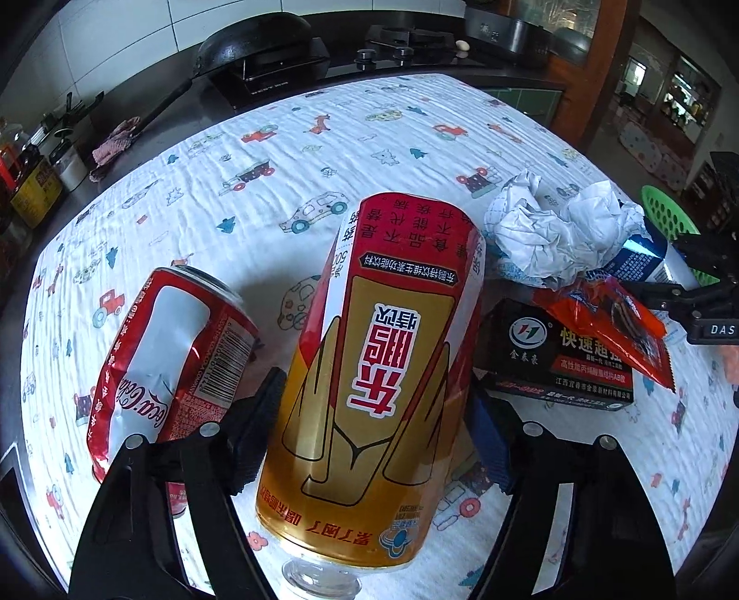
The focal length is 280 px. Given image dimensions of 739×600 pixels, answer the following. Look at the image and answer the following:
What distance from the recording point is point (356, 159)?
9.26 inches

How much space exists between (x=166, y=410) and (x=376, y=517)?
84 mm

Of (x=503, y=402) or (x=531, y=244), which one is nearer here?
(x=503, y=402)

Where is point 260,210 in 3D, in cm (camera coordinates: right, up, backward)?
(-8.6, 6.8, -20.4)

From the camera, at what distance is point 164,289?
9.6 cm

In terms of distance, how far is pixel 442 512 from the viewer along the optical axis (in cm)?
10.9

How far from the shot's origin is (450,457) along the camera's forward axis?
82 millimetres

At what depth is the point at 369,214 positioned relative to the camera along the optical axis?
0.362 feet

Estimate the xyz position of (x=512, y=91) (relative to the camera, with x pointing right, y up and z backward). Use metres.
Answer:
(0.402, 0.590, -0.580)

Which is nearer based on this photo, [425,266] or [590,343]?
[425,266]

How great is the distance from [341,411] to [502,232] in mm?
109

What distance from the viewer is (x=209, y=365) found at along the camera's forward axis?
0.099 m

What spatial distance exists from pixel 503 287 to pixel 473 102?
1.114ft

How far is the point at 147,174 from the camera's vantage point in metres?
0.250

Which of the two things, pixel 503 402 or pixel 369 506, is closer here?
pixel 369 506

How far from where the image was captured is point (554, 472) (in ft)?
0.173

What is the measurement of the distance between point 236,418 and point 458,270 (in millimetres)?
91

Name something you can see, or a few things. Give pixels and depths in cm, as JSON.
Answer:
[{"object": "gold-and-red bottle", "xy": [379, 369], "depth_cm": 8.2}, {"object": "tabletop", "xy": [323, 153], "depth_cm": 24.2}]
